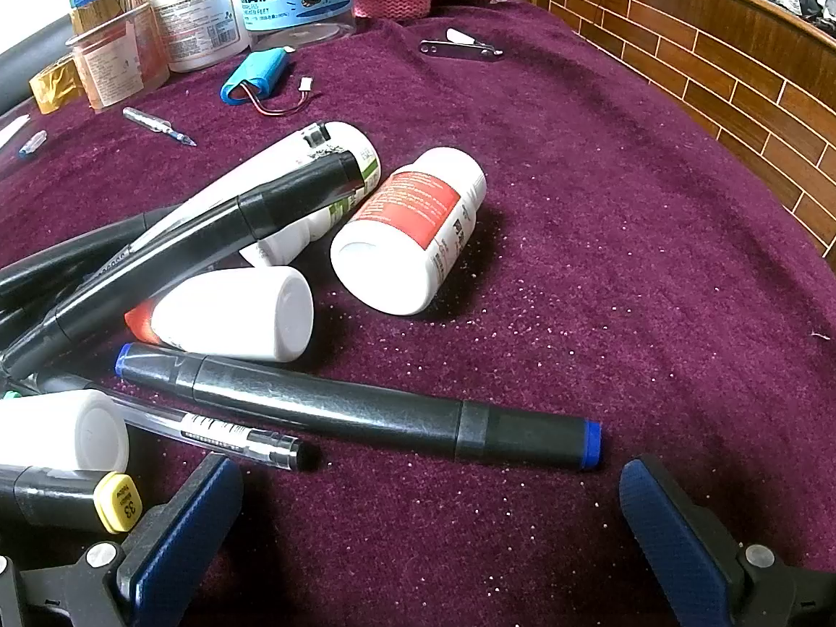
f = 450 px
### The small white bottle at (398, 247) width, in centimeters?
3.4 cm.

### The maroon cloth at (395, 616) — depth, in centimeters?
10.5 cm.

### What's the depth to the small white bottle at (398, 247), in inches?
5.2 in.

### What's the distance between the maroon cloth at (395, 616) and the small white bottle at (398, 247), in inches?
4.2 in.

